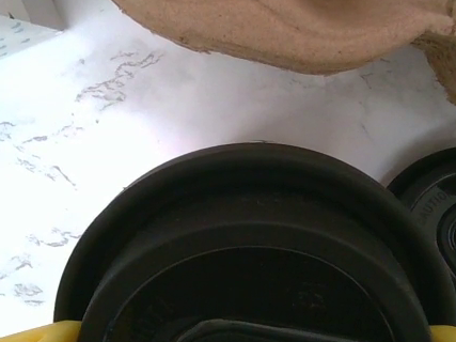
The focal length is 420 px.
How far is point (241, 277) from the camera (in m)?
0.077
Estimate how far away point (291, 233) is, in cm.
7.2
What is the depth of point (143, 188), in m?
0.087
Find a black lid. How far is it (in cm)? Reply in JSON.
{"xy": [253, 307], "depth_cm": 7.8}
